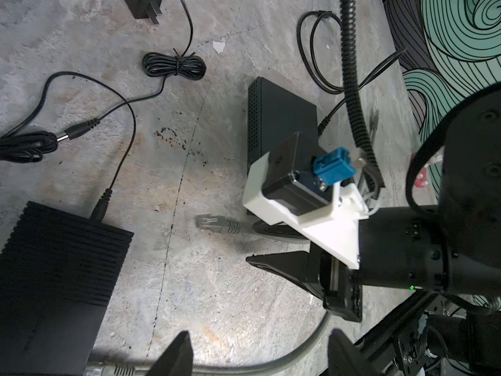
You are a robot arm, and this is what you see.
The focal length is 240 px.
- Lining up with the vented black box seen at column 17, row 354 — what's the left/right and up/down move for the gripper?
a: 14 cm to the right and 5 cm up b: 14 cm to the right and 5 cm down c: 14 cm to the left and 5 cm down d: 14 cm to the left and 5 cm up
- c
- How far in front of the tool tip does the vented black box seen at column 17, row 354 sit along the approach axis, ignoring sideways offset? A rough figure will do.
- 3 cm.
